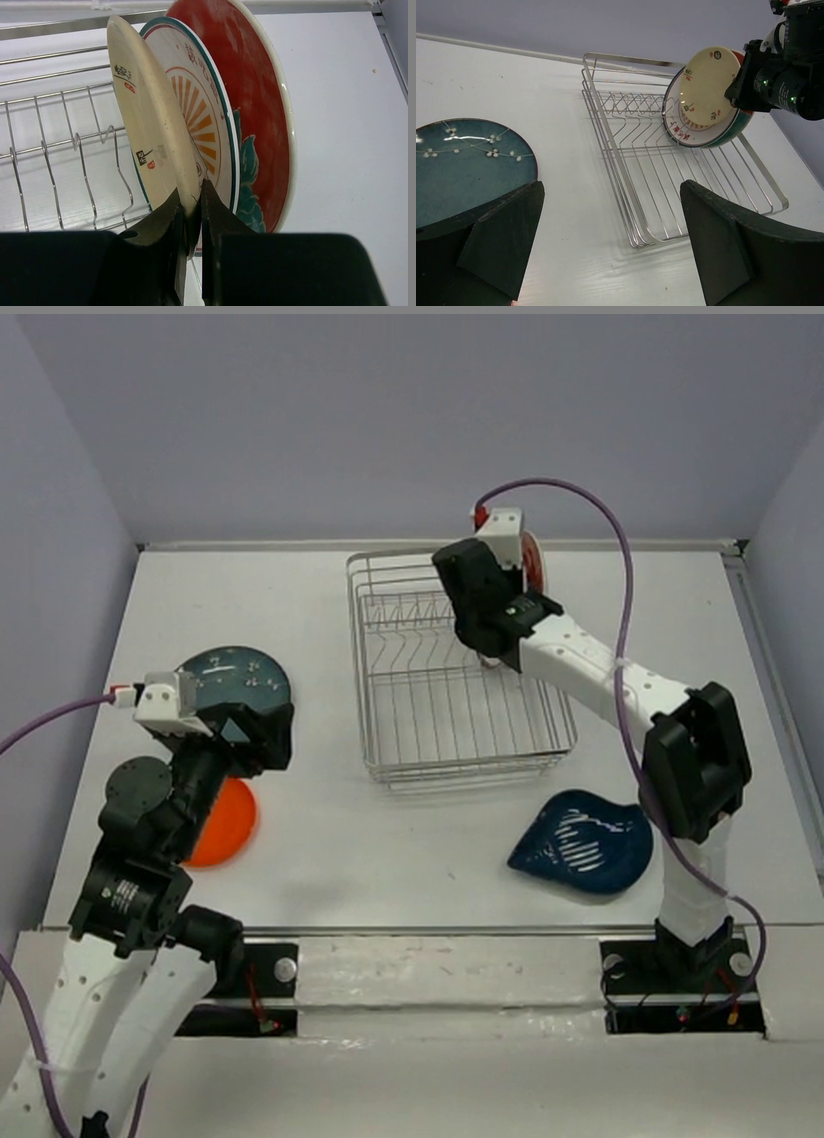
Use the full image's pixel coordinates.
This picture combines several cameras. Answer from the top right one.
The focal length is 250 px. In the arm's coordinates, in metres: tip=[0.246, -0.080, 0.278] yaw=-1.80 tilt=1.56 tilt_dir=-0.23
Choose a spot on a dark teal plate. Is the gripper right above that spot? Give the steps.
Dark teal plate: pixel (467, 166)
Where the gripper would land: (557, 280)
Error right in the picture ≈ -0.167 m
Error up in the picture ≈ 0.152 m
Picture right, in the arm's axes = (cos(yaw), sin(yaw)) = (cos(-1.80), sin(-1.80)) = (-0.227, -0.974)
Picture up, in the arm's axes = (-sin(yaw), cos(yaw)) = (0.974, -0.227)
Move = error right × picture right + error up × picture up = -0.167 × (-0.227, -0.974) + 0.152 × (0.974, -0.227) = (0.186, 0.128) m
Goal = tip + move = (0.246, -0.080) + (0.186, 0.128) = (0.432, 0.048) m
Length of the move = √(0.186² + 0.128²) = 0.226 m
Lined up (within 0.02 m)? 0.226 ≥ 0.02, so no
